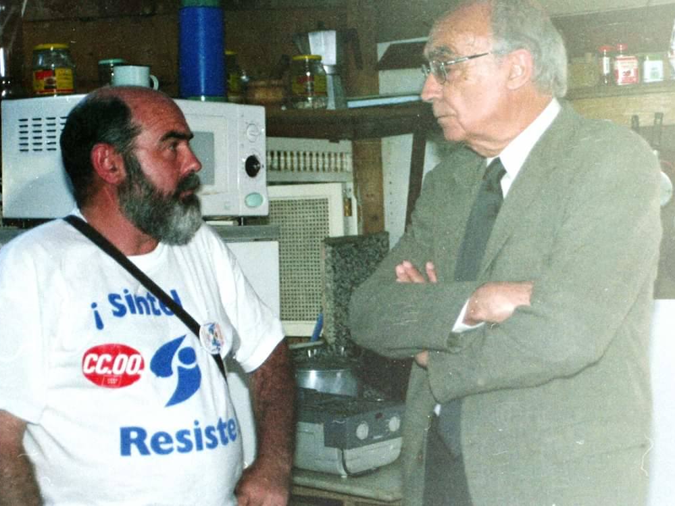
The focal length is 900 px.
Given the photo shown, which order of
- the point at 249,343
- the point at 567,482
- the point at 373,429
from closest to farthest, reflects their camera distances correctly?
the point at 567,482
the point at 249,343
the point at 373,429

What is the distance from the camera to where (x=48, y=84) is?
2.21 meters

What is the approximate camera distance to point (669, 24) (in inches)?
93.4

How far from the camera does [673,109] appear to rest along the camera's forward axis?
227cm

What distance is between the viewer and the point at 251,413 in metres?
2.20

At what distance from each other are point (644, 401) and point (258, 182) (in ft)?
3.99

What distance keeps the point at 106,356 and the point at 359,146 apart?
1719 millimetres

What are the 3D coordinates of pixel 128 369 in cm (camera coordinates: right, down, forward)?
(-37, 20, 157)

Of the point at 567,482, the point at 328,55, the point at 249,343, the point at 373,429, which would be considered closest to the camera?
the point at 567,482

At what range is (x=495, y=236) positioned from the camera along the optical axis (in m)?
1.52

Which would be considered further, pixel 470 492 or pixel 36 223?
pixel 36 223

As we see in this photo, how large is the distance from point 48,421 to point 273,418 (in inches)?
19.8

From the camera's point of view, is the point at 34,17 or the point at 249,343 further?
the point at 34,17

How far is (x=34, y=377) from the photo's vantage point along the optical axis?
4.97 feet

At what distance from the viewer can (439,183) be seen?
5.66 ft

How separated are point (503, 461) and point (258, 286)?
39.1 inches

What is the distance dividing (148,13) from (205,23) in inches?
19.5

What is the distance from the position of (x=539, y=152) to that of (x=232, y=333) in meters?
0.71

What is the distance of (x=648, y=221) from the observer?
1435mm

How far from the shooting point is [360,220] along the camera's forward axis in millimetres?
3082

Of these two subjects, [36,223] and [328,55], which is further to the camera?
[328,55]

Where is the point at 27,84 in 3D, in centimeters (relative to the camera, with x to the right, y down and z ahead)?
(-91, -49, 264)

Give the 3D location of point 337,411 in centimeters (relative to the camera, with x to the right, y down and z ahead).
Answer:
(0, 40, 227)
